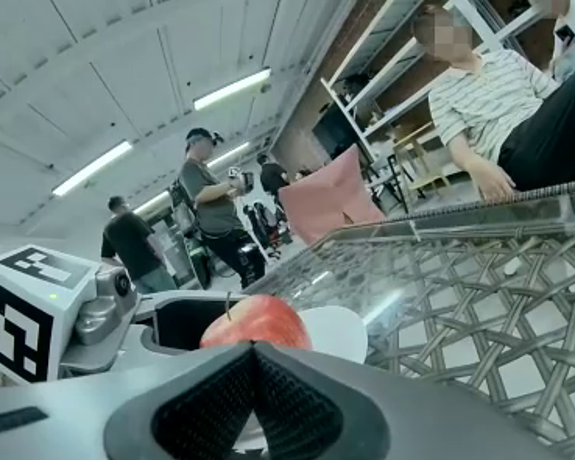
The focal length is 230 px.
Question: Range to the point at (x=451, y=178), in meters? Reply in plain English.
Answer: The estimated depth of the point at (x=451, y=178) from the camera is 2.63 meters.

Question: What's the range from the camera to the point at (x=267, y=38), in meters? Reply in plain English.
Answer: In camera coordinates, the point at (x=267, y=38) has a depth of 2.80 meters.

Question: Could you estimate how far the point at (x=332, y=212) is from the camera, in meters? Reply in plain English.
Answer: Relative to the camera, the point at (x=332, y=212) sits at a depth of 1.56 meters.

Question: Kindly provide the distance between the point at (x=304, y=398) and the point at (x=267, y=38). In meters, please. Reply in plain English.
Answer: The straight-line distance between the point at (x=304, y=398) and the point at (x=267, y=38) is 3.91 meters.

Question: How far does the camera sit from the point at (x=352, y=195), in meters? Reply in plain English.
Answer: The depth of the point at (x=352, y=195) is 1.58 meters.

Question: What's the camera depth reading for the point at (x=304, y=398), in meters? Reply in plain English.
Answer: The depth of the point at (x=304, y=398) is 0.08 meters.

Question: Distance of the point at (x=385, y=30) relative to the point at (x=332, y=212), in meters? Reply in plain English.
Answer: The distance separating the point at (x=332, y=212) and the point at (x=385, y=30) is roughly 2.48 meters.

